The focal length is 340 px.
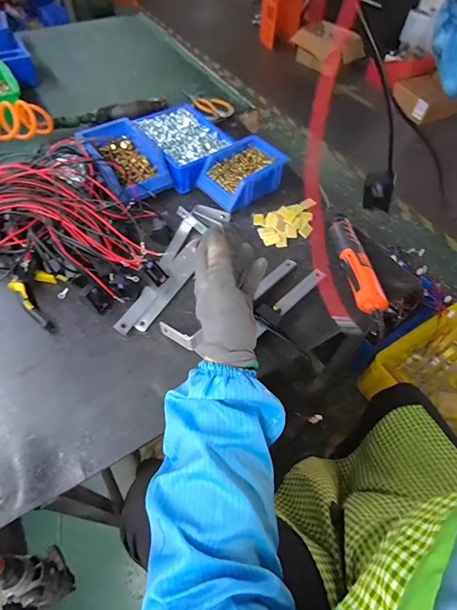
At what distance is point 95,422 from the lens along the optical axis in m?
0.44

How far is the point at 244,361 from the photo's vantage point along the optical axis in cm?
35.2

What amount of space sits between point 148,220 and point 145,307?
0.615ft

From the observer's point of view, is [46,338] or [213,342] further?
[46,338]

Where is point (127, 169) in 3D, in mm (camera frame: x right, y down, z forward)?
(-203, -273, 687)

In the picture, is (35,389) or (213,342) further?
(35,389)

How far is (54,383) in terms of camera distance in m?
0.47

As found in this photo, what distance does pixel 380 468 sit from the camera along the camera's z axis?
61.8 cm

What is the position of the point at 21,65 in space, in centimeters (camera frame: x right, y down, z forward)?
(-52.9, -61.5, 87.3)

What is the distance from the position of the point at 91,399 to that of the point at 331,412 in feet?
3.17

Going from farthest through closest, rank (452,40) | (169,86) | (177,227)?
(169,86) → (177,227) → (452,40)

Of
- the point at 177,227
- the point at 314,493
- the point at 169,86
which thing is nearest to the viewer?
the point at 314,493

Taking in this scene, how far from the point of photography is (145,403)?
1.509 feet

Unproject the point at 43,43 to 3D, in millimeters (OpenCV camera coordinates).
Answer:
(-557, -787, 1025)

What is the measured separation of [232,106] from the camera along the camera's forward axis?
89.4 cm

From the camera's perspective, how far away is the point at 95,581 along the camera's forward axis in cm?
96.4

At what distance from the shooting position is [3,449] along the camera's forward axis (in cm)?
41.5

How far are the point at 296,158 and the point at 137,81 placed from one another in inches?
55.93

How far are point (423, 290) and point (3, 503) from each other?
139.0 cm

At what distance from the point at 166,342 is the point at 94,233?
224 millimetres

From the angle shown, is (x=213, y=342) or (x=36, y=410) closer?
(x=213, y=342)

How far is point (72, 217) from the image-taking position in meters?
0.55

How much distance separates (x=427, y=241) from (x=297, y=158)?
3.086 ft
